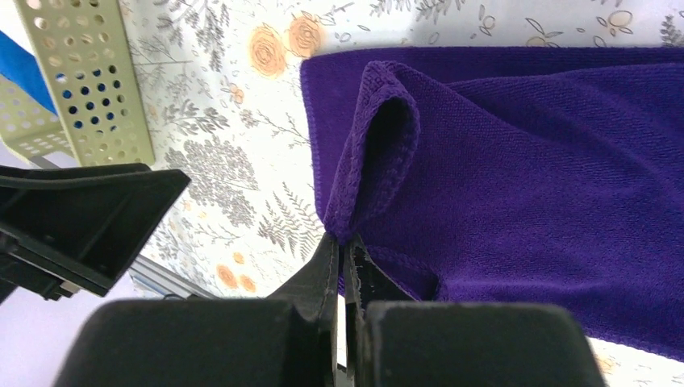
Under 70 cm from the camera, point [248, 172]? yes
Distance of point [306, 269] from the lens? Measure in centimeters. That's 10.0 cm.
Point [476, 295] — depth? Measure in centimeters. Roughly 23.4 cm from the viewpoint.
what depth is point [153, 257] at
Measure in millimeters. It's roughly 568 mm from the lens.
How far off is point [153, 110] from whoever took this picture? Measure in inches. The depth is 15.1 in.
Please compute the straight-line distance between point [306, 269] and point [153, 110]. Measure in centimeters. roughly 36.7 cm
